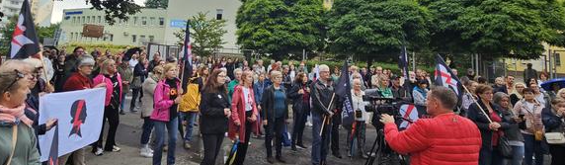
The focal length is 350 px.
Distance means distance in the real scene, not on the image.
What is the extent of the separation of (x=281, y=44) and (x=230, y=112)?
27.9m

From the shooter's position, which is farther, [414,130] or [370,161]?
[370,161]

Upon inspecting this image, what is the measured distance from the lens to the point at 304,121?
25.5ft

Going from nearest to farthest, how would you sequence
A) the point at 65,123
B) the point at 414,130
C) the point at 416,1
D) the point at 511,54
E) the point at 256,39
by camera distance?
the point at 414,130
the point at 65,123
the point at 511,54
the point at 416,1
the point at 256,39

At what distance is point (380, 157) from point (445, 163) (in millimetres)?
1653

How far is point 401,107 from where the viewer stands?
6.20 meters

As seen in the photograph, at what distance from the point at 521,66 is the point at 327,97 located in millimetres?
17958

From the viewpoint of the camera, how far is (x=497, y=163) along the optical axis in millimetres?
5774

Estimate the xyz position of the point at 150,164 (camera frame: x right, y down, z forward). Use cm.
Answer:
(-233, 144, 605)

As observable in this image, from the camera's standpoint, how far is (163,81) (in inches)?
217

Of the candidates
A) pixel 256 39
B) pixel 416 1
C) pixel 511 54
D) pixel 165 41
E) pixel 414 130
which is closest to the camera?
pixel 414 130

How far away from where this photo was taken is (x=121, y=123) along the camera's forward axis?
913cm

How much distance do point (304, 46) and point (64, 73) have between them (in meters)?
28.0

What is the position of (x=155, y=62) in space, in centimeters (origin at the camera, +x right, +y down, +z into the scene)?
(-397, -62, 1069)

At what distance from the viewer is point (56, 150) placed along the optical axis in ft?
12.1

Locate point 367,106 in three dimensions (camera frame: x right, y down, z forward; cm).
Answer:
(121, 34, 502)

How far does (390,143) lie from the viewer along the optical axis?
3.47m

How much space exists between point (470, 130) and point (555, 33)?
27954 mm

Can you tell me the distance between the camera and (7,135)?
2151 millimetres

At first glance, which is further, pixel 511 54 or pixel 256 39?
pixel 256 39

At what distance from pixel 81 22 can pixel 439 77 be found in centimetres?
7372

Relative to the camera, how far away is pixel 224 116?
16.9 ft
